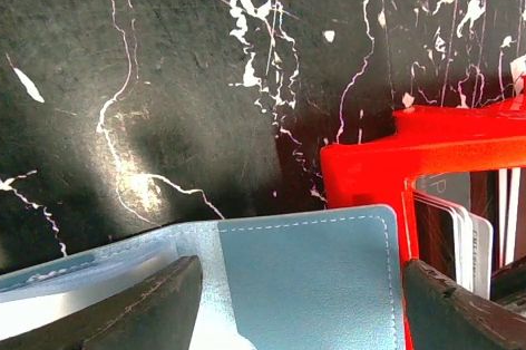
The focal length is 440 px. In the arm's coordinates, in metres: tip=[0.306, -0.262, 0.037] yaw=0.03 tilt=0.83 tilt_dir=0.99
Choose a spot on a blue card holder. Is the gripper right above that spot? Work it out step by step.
Blue card holder: at (309, 280)
Spot straight below the gripper: (299, 267)
Gap right in the picture: about 0.003 m
Gap up in the picture: about -0.004 m
Picture right, in the arm's axes = (cos(yaw), sin(yaw)) = (cos(0.03), sin(0.03)) = (1.000, 0.030)
Picture up, in the arm's axes = (-sin(yaw), cos(yaw)) = (-0.030, 1.000)
Move = gap right * picture right + gap up * picture up = 0.003 * (1.000, 0.030) + (-0.004) * (-0.030, 1.000) = (0.003, -0.004) m
Goal = tip + move = (0.306, -0.262) + (0.003, -0.004) = (0.309, -0.266) m
Distance to move = sqrt(0.003^2 + (-0.004)^2) = 0.005 m
Lined up (within 0.02 m)? 0.005 < 0.02, so yes
